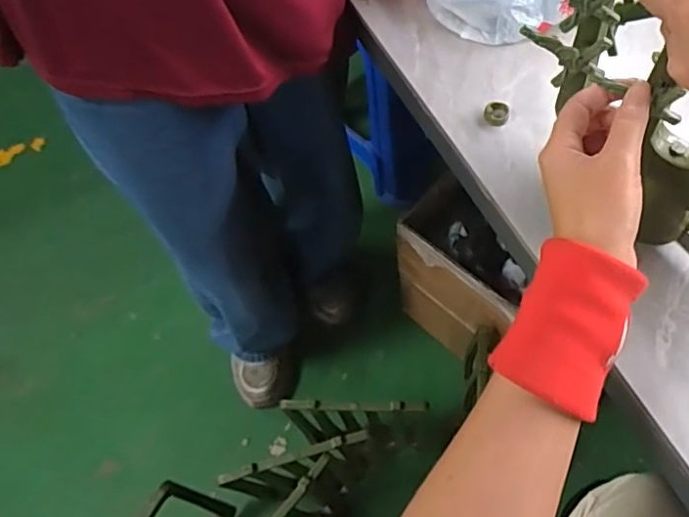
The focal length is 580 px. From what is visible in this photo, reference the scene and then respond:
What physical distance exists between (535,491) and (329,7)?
0.507 metres

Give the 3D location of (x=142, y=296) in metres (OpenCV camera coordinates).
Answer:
(-0.384, 0.065, 1.270)

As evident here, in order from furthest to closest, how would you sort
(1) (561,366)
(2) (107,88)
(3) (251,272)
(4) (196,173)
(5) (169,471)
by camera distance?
(5) (169,471), (3) (251,272), (4) (196,173), (2) (107,88), (1) (561,366)

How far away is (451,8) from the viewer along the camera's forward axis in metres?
0.561

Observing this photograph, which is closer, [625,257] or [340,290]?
[625,257]

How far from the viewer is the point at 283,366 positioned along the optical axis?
1167mm

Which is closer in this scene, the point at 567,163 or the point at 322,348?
the point at 567,163

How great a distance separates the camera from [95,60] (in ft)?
1.790

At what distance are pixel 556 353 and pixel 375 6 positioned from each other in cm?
45.6

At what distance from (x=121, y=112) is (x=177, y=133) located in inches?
2.05

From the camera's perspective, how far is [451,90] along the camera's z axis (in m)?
0.549

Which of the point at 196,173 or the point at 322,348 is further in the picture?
the point at 322,348

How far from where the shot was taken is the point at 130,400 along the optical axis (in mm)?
1220

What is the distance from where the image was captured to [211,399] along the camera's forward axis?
1199mm

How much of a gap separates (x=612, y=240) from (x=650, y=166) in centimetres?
13.1

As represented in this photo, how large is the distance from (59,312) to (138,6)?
3.183 feet

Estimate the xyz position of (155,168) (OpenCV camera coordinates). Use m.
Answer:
(-0.192, -0.100, 0.656)

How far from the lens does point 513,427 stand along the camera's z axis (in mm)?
316

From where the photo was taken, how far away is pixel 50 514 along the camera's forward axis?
1188 millimetres

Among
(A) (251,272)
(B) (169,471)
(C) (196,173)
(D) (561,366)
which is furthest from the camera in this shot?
(B) (169,471)

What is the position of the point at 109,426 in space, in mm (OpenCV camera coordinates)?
(-410, 296, 1212)

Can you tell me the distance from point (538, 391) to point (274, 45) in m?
0.441

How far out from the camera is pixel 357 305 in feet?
4.038
